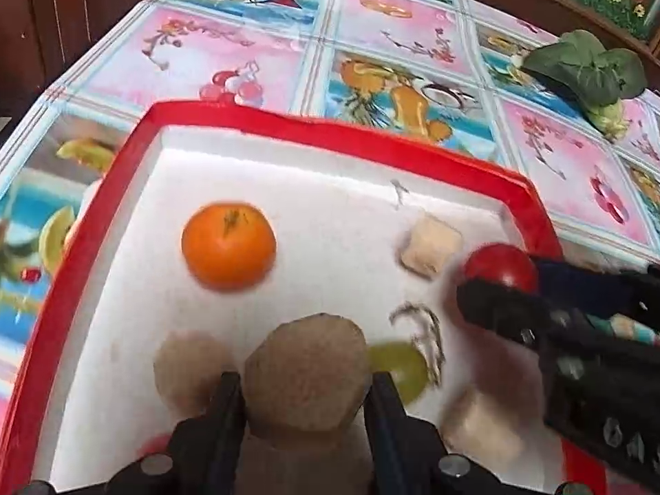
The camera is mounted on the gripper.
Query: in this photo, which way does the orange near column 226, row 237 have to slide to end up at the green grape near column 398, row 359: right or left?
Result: Right.
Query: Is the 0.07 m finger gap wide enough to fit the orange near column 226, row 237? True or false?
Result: True.
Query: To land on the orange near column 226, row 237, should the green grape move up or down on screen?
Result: Up.
